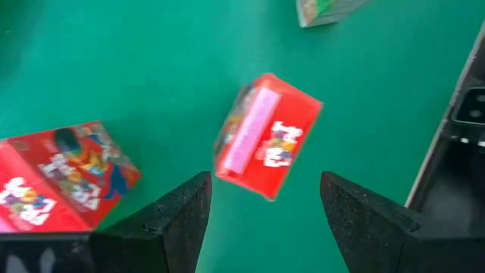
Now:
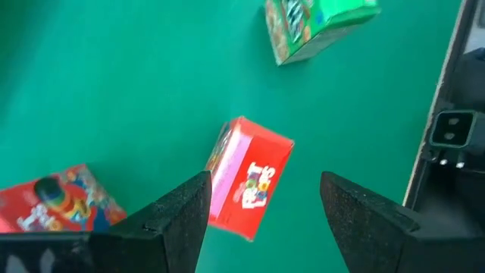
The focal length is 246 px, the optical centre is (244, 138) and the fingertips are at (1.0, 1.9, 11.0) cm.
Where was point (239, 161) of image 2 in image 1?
[265, 118]
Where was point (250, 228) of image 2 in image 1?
[272, 187]
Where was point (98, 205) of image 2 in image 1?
[114, 161]
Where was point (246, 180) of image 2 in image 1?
[270, 139]
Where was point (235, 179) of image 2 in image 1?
[258, 137]
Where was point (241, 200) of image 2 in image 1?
[264, 158]
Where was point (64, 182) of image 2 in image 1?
[81, 135]
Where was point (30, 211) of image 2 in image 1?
[51, 158]
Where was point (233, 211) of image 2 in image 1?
[255, 169]
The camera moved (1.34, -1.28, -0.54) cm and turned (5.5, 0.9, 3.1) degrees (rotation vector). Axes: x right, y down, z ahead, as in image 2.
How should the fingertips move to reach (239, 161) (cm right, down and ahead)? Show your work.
Same point in image 1: (265, 118)
Lens distortion: small
Without the rotation = (265, 118) rotated by (-5.5, -0.9, -3.1) degrees = (261, 141)
Disparity in x = 261 - 239 = 22 px
Pixels from centre = 261 - 244 = 17 px
Depth = (focal length · move right - pixels from centre · move ahead) / disparity = (246 · 1.34 - 17 · (-0.54)) / 22 = (329.64 - (-9.18)) / 22 = 338.82 / 22 = 15.4 cm
Right of the camera = (x - centre x) · depth / focal length = (239 - 244) · 15.4 / 246 = -0.3 cm
Down from the camera = (y - centre y) · depth / focal length = (161 - 138) · 15.4 / 246 = 1.4 cm
From the fingertips = (right, down, depth) - fingertips = (-0.3, 1.4, 15.4) - (1.0, 1.9, 11.0) = (-1.3, -0.5, 4.4) cm
Between the fingers? no
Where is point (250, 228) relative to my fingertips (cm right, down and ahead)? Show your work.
Same point in image 1: (272, 187)
Lens distortion: small
Without the rotation = (272, 187) rotated by (-5.5, -0.9, -3.1) degrees = (272, 210)
Disparity in x = 272 - 250 = 22 px
Pixels from centre = 272 - 244 = 28 px
Depth = (focal length · move right - pixels from centre · move ahead) / disparity = (246 · 1.34 - 28 · (-0.54)) / 22 = (329.64 - (-15.12)) / 22 = 344.76 / 22 = 15.7 cm
Right of the camera = (x - centre x) · depth / focal length = (250 - 244) · 15.7 / 246 = 0.4 cm
Down from the camera = (y - centre y) · depth / focal length = (228 - 138) · 15.7 / 246 = 5.7 cm
From the fingertips = (right, down, depth) - fingertips = (0.4, 5.7, 15.7) - (1.0, 1.9, 11.0) = (-0.6, 3.8, 4.7) cm
Between the fingers? no
